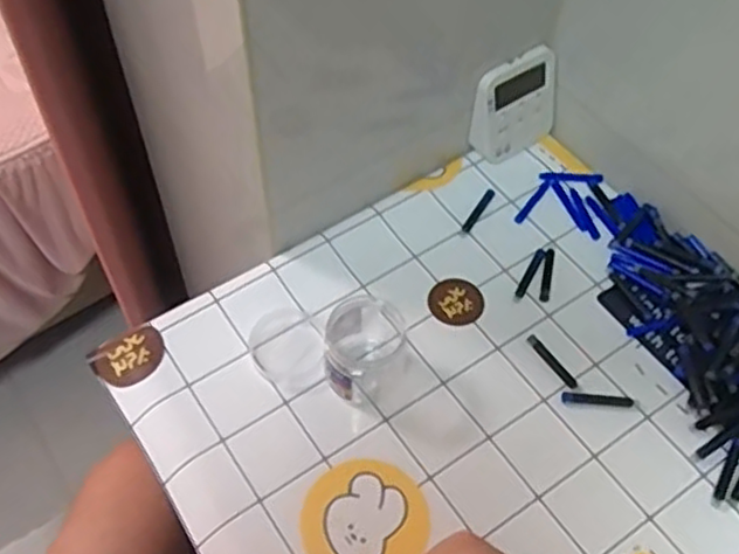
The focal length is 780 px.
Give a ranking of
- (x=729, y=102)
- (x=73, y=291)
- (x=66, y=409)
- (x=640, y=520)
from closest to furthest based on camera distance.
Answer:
(x=640, y=520) → (x=729, y=102) → (x=73, y=291) → (x=66, y=409)

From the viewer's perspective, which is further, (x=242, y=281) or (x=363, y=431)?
(x=242, y=281)

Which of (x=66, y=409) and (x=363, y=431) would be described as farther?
(x=66, y=409)

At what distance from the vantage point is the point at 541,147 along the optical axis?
67.2cm

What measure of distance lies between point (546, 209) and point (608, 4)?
6.27 inches

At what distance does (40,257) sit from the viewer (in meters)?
1.043

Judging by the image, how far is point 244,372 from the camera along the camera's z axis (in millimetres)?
533

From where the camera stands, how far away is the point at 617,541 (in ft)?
1.586

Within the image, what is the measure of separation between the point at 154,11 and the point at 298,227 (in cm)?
30.2

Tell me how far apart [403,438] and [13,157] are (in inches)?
27.30

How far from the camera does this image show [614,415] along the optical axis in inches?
20.91

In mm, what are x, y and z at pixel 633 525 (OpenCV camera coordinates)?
(163, 154, 490)

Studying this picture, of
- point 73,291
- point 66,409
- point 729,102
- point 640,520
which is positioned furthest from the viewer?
point 66,409

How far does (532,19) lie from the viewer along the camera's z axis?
618 millimetres

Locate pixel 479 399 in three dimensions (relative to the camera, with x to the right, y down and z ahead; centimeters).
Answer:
(7.5, 8.3, 53.3)

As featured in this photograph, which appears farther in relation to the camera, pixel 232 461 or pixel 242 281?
pixel 242 281

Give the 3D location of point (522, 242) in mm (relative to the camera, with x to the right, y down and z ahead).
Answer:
(118, -27, 608)

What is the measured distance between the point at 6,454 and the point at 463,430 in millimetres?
1017

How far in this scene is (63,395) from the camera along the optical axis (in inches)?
50.33

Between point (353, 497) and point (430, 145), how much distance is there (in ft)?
0.960

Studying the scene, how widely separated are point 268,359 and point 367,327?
0.073 metres

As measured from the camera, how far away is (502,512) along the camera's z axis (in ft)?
1.610

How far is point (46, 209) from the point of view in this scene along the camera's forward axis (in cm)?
101.0
